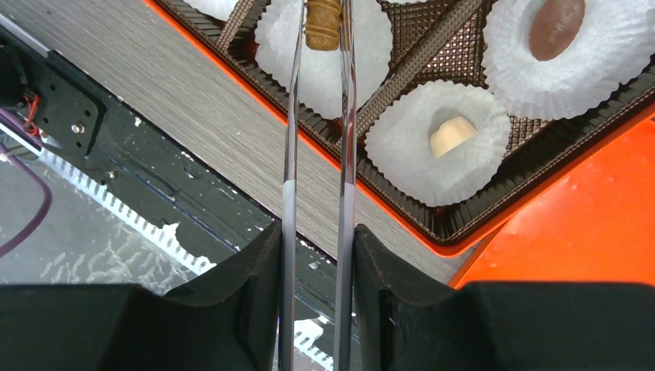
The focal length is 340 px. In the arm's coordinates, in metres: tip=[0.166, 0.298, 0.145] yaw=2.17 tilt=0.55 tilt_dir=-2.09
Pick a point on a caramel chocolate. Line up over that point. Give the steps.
Caramel chocolate: at (328, 15)
Spot straight below the gripper: (353, 167)
Error right in the picture ≈ -0.010 m
Error up in the picture ≈ 0.092 m
Picture right, in the arm's axes = (cos(yaw), sin(yaw)) = (cos(2.17), sin(2.17)) = (-0.564, 0.826)
Picture up, in the arm's axes = (-sin(yaw), cos(yaw)) = (-0.826, -0.564)
Move = error right * picture right + error up * picture up = -0.010 * (-0.564, 0.826) + 0.092 * (-0.826, -0.564) = (-0.070, -0.060) m
New position = tip + move = (0.166, 0.298) + (-0.070, -0.060) = (0.096, 0.238) m
Length of the move = sqrt((-0.070)^2 + (-0.060)^2) = 0.092 m
Lined up to begin with (within 0.02 m)? 0.092 >= 0.02, so no
